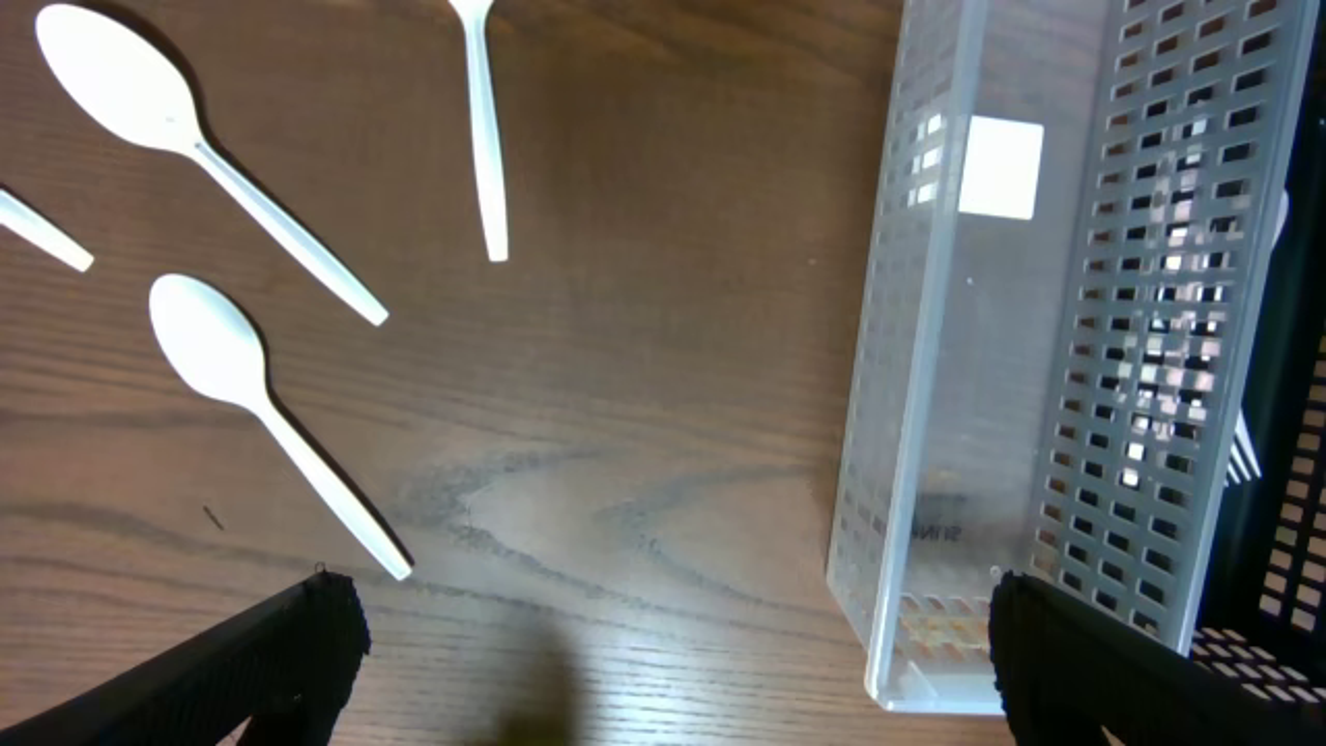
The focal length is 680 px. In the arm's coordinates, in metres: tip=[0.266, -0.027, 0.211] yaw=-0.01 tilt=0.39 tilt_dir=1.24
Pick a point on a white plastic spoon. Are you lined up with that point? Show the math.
White plastic spoon: pixel (485, 166)
Where the gripper would land: (604, 402)
Gap right in the picture ≈ -0.053 m
Gap up in the picture ≈ 0.105 m
Picture right, in the arm's axes = (cos(yaw), sin(yaw)) = (cos(-0.01), sin(-0.01)) = (1.000, -0.010)
Picture up, in the arm's axes = (-sin(yaw), cos(yaw)) = (0.010, 1.000)
Move = gap right × picture right + gap up × picture up = -0.053 × (1.000, -0.010) + 0.105 × (0.010, 1.000) = (-0.052, 0.106) m
Goal = tip + move = (0.266, -0.027) + (-0.052, 0.106) = (0.214, 0.079) m
Distance to move = √((-0.052)² + 0.106²) = 0.118 m
Lined up (within 0.02 m)? 0.118 ≥ 0.02, so no
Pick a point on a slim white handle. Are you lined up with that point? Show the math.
Slim white handle: pixel (274, 218)
Where the gripper would land: (604, 402)
Gap right in the picture ≈ -0.143 m
Gap up in the picture ≈ 0.081 m
Picture right, in the arm's axes = (cos(yaw), sin(yaw)) = (cos(-0.01), sin(-0.01)) = (1.000, -0.010)
Picture up, in the arm's axes = (-sin(yaw), cos(yaw)) = (0.010, 1.000)
Move = gap right × picture right + gap up × picture up = -0.143 × (1.000, -0.010) + 0.081 × (0.010, 1.000) = (-0.142, 0.082) m
Goal = tip + move = (0.266, -0.027) + (-0.142, 0.082) = (0.124, 0.055) m
Distance to move = √((-0.142)² + 0.082²) = 0.164 m
Lined up (within 0.02 m)? 0.164 ≥ 0.02, so no
